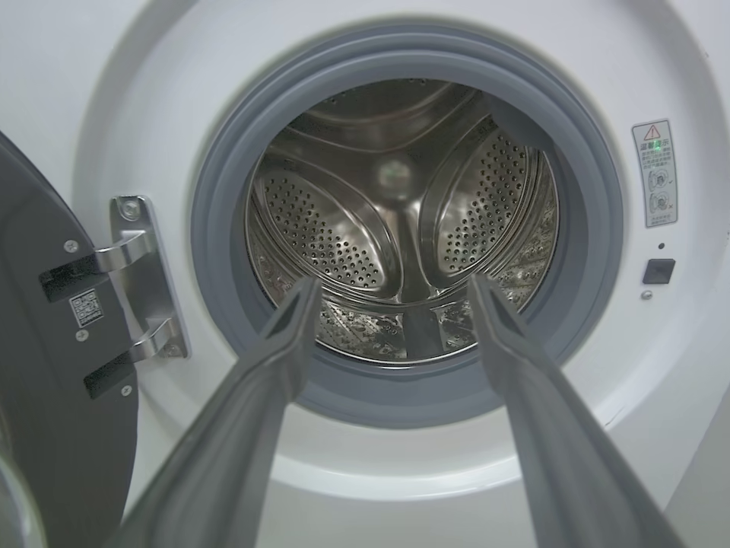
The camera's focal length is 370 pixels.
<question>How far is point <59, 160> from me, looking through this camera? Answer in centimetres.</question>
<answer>~26.2 cm</answer>
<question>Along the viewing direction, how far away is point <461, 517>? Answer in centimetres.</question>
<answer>~41.3 cm</answer>
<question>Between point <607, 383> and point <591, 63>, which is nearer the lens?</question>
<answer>point <591, 63></answer>
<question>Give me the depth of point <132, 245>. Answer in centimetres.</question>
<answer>~28.5 cm</answer>
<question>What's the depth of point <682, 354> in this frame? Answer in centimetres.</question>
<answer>~30.1 cm</answer>
